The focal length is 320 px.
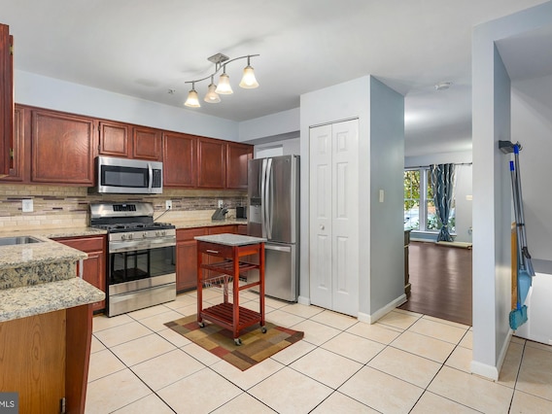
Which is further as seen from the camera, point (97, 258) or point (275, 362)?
point (97, 258)

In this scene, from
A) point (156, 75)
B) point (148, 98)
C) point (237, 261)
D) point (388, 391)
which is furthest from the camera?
point (148, 98)

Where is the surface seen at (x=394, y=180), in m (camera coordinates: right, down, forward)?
(1.33, -0.30, 3.69)

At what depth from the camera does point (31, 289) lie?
1414 millimetres

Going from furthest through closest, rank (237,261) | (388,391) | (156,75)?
(156,75) > (237,261) > (388,391)

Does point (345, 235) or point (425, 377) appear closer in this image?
point (425, 377)

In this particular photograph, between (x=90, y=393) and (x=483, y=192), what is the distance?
9.67 ft

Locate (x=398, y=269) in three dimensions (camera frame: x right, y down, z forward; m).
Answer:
(1.42, 0.73, 3.79)

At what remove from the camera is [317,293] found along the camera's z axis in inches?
144

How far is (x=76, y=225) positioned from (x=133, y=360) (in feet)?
6.74

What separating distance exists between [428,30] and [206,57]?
1.80m

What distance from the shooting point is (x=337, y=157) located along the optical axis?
137 inches

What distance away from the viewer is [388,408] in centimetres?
192

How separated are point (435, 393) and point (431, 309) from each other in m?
1.72

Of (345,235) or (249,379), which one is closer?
(249,379)

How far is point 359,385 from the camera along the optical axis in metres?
2.16

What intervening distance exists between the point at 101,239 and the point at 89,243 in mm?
122

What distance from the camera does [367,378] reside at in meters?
2.24

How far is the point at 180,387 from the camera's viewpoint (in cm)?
208

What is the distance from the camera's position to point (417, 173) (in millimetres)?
9519

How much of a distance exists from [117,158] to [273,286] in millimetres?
2406

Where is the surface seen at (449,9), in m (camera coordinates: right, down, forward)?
(1.14, -1.31, 2.16)

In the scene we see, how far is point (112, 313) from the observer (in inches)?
130
